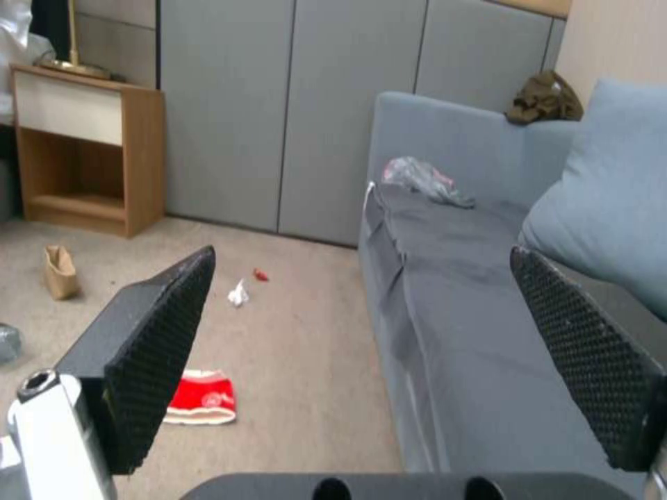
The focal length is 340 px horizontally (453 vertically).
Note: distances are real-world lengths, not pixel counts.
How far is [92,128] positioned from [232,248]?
0.58 metres

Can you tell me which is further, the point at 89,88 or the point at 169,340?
the point at 89,88

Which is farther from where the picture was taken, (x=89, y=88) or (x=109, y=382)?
(x=89, y=88)

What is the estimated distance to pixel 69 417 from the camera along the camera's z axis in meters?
0.06

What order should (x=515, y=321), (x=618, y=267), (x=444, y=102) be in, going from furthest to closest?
(x=444, y=102)
(x=618, y=267)
(x=515, y=321)

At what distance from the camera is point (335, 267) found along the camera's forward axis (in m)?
1.40

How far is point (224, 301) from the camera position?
41.34 inches

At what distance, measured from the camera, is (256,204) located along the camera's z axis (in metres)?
1.59

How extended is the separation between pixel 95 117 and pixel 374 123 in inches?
40.89

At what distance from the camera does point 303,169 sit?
5.109 feet

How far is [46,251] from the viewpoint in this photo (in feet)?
3.18

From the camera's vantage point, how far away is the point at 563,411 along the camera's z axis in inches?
13.73

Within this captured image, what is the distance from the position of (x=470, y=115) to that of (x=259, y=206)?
967 millimetres

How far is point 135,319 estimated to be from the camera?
8.4cm

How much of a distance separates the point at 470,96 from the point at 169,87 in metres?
1.31

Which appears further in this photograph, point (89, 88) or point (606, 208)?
point (89, 88)

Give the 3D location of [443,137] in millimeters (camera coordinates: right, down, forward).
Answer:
(445, -347, 1392)

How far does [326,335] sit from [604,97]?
2.856 feet

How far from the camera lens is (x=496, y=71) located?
1.48 meters

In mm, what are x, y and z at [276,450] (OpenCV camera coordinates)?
(-111, 283, 639)

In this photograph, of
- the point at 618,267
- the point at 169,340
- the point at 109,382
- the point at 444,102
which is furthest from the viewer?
the point at 444,102

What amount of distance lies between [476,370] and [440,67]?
1.33 meters

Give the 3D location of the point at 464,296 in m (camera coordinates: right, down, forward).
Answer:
(0.204, 0.055, 0.537)
